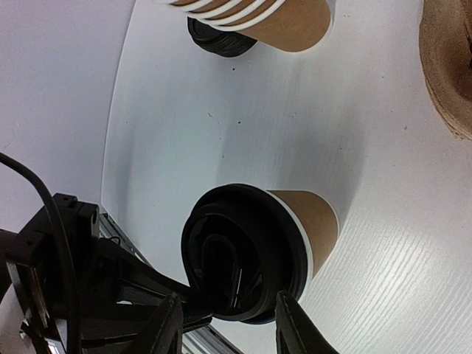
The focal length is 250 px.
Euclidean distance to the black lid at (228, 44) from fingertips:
23.8 cm.
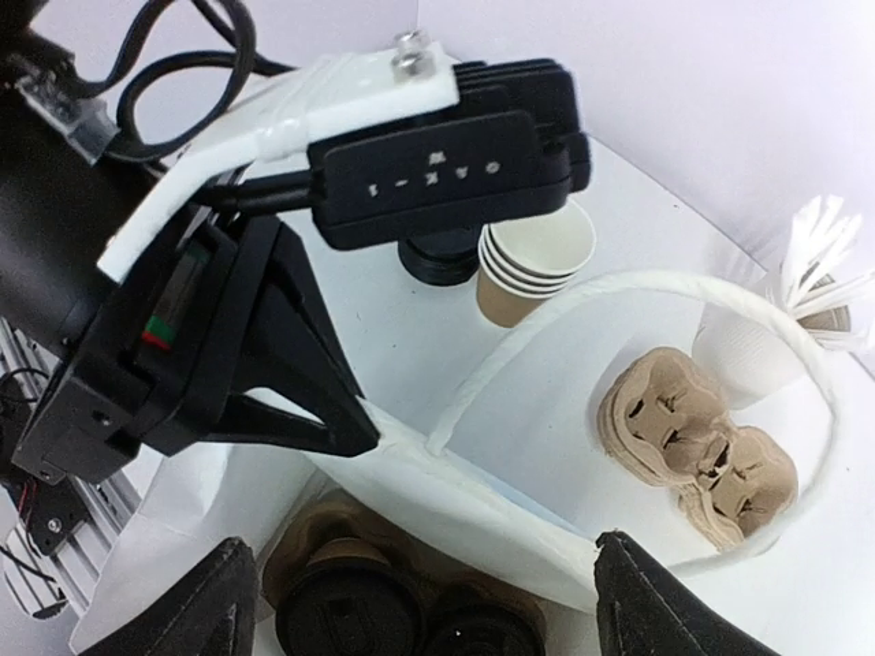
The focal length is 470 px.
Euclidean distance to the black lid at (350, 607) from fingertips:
17.9 cm.
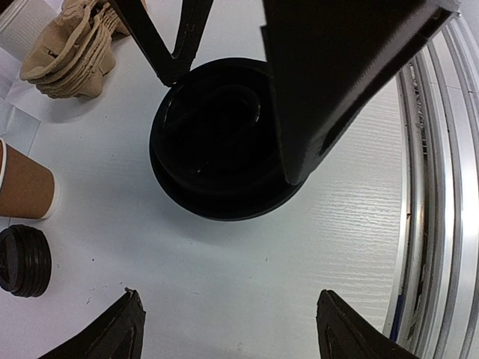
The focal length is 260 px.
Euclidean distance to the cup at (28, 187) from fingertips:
25.2 cm.
